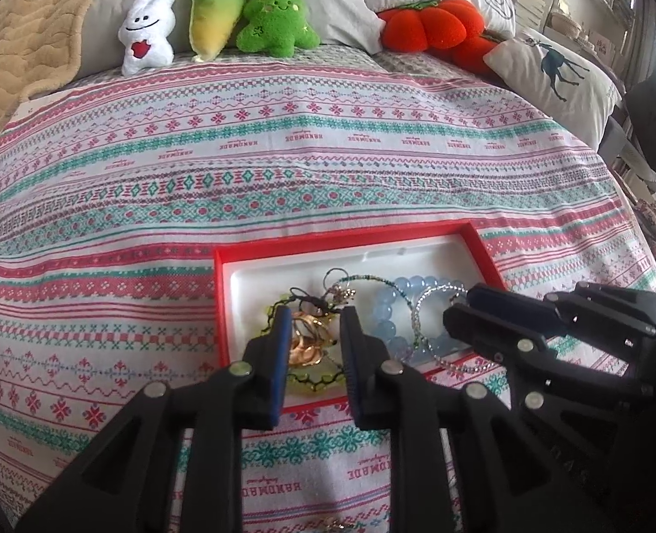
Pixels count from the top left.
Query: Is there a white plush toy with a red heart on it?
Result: Yes, there is a white plush toy with a red heart at the back of the bed.
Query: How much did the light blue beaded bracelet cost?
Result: I can't tell what the bracelet cost from the photo.
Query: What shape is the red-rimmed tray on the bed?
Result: Rectangular
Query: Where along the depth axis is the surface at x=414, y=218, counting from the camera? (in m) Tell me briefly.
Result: I'd estimate 0.24 m.
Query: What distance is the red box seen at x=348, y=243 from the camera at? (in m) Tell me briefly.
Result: Roughly 0.18 m.
